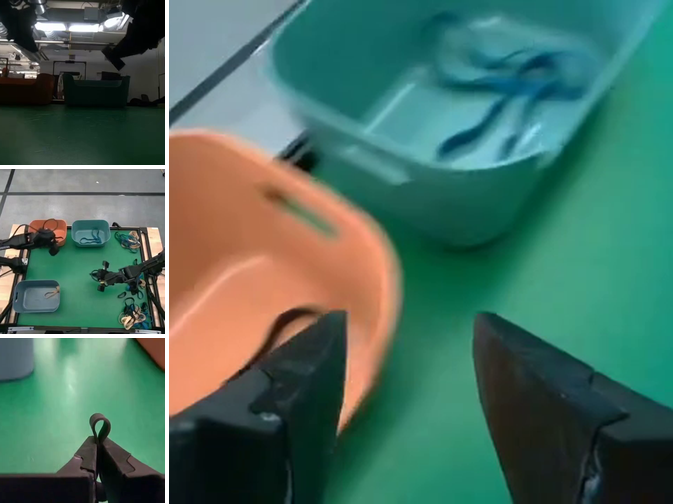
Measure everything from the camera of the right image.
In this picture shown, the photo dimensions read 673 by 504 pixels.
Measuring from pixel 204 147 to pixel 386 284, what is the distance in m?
0.14

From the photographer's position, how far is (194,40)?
1.76 metres

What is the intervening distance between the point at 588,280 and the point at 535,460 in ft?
0.87

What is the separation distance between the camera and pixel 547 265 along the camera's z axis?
0.33m

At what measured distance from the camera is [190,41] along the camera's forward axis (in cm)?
176.0

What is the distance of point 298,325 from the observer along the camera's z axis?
1.006ft

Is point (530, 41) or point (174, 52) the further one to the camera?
point (174, 52)

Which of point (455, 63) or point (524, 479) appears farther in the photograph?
point (455, 63)

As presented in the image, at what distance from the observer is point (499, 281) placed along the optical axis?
0.33m

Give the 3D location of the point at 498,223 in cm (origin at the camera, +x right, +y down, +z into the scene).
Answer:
(5.0, -1.9, 30.9)

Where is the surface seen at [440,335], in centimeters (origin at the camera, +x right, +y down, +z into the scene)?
(1.3, 5.6, 30.7)

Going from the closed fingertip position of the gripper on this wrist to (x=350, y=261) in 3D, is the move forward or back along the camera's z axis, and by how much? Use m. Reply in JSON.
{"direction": "forward", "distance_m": 0.143}

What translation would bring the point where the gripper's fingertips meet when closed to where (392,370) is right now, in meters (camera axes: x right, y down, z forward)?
(-0.016, 0.057, 0.187)

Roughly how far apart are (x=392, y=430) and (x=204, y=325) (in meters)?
0.15

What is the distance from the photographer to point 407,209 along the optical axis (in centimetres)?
30.2

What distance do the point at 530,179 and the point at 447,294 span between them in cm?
9.6

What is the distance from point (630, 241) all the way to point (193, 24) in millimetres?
2072

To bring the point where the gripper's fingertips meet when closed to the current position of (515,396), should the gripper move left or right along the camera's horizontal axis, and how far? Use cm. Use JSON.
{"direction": "right", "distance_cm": 2.0}

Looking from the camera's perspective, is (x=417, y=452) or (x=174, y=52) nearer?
(x=417, y=452)

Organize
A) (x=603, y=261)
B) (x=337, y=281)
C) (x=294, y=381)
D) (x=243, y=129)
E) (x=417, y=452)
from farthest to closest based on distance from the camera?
1. (x=243, y=129)
2. (x=603, y=261)
3. (x=337, y=281)
4. (x=417, y=452)
5. (x=294, y=381)

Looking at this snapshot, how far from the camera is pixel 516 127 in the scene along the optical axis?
382 mm

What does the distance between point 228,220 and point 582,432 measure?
281 mm

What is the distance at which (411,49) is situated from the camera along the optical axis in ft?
1.34

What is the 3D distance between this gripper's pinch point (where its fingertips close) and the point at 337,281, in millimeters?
190

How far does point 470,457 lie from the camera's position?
0.27 m

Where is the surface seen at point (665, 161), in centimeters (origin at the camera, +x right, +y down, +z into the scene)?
(18.5, -6.9, 36.9)

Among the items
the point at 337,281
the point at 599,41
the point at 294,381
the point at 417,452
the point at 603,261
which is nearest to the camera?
the point at 294,381
